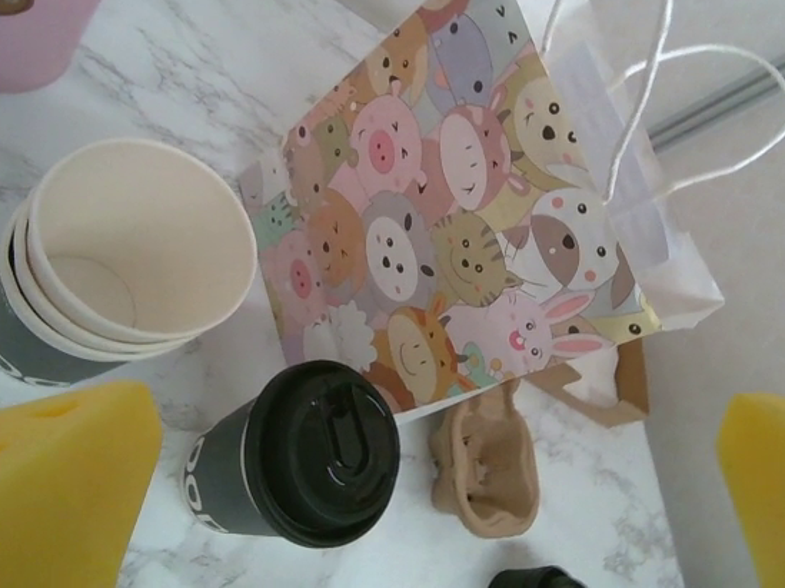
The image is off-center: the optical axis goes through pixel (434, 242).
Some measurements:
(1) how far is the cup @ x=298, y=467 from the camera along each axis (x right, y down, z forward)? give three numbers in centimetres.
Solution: (-6.1, 10.1, 24.9)
